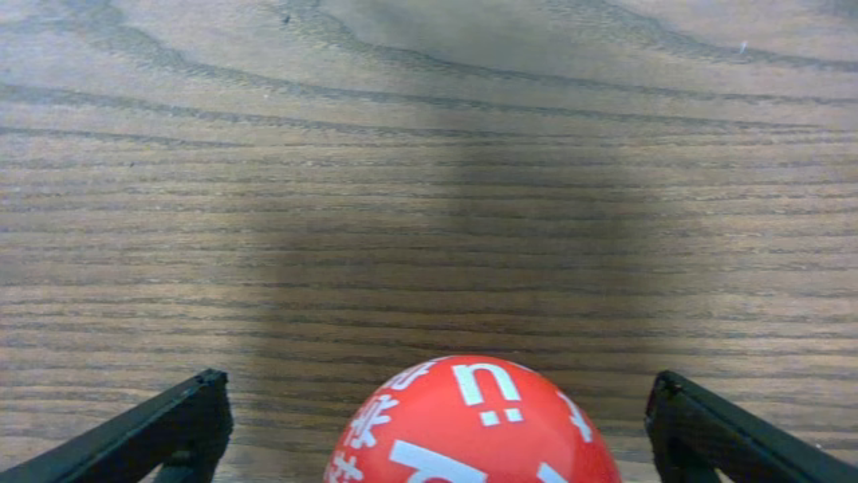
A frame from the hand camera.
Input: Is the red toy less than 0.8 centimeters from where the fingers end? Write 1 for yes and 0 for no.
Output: 0
